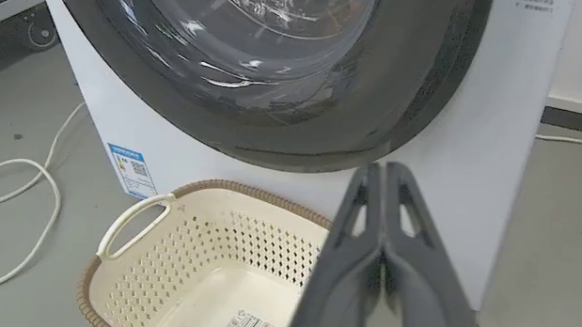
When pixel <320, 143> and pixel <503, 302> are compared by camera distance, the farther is pixel <503, 302>.
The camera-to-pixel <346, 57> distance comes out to 17 inches.
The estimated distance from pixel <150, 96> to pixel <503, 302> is 22 inches.
